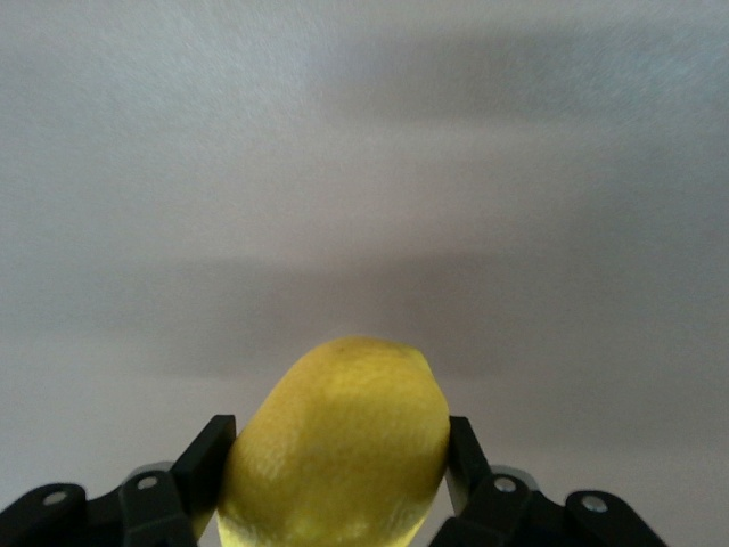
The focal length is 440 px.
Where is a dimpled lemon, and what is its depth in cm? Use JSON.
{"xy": [337, 460], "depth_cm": 11.4}
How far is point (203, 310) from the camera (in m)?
0.240
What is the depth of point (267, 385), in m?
0.260
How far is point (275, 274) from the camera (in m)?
0.230
